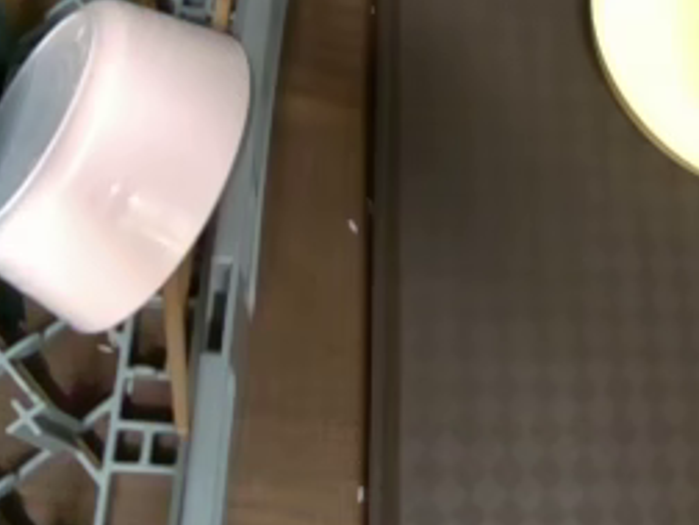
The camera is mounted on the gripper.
Report the depth value at pixel (528, 340). Roughly is fine.
0.40 m

How far does pixel (178, 131) lie from the point of view of this shot? Roughly is fine.
0.28 m

what is distance of pixel (134, 523) to the camera
Roughly is fine.
0.36 m

If you stretched a string from pixel (178, 131) straight to pixel (528, 340), how long would it be? Roughly is fine.
0.20 m

0.3 m: is pixel (522, 334) farther than that from the camera? Yes or no?
yes

